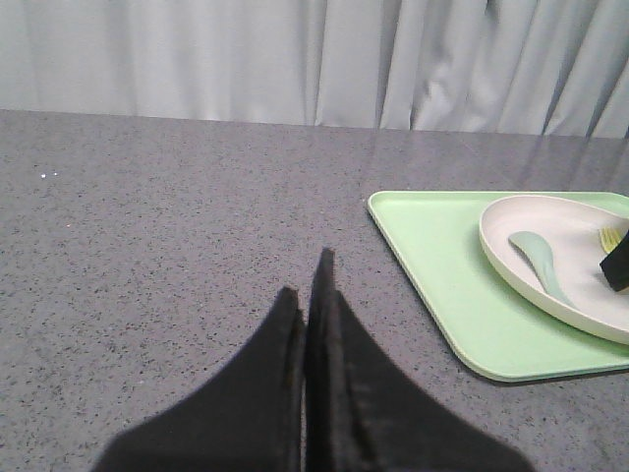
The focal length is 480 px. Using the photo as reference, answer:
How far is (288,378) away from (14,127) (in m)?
0.656

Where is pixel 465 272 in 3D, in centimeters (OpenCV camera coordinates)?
(14.3, 5.6, 46.0)

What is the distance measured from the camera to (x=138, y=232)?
45.1 centimetres

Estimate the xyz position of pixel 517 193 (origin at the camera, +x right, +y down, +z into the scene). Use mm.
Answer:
(259, -27, 621)

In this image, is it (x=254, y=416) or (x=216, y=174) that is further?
(x=216, y=174)

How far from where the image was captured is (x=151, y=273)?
0.404m

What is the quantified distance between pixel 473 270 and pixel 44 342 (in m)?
0.363

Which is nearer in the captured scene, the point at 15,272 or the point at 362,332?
the point at 362,332

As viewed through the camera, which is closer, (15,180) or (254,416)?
(254,416)

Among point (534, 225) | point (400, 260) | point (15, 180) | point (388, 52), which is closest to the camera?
point (400, 260)

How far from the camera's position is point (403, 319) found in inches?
15.60

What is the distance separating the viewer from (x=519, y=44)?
2.474ft

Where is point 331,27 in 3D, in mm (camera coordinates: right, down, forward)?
(23, -259, 670)

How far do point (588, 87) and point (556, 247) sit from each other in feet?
1.471

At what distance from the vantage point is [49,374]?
1.016ft

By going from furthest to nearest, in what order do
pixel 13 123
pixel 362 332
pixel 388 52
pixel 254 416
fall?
pixel 388 52
pixel 13 123
pixel 362 332
pixel 254 416

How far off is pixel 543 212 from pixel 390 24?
341mm

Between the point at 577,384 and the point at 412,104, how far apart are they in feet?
1.706

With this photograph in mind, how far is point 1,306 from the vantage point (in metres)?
0.353

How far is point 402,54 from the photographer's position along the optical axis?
2.358ft

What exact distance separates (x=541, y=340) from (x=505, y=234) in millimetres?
143

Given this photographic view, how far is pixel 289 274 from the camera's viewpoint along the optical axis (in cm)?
42.6

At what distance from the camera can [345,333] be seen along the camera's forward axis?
3.69 inches
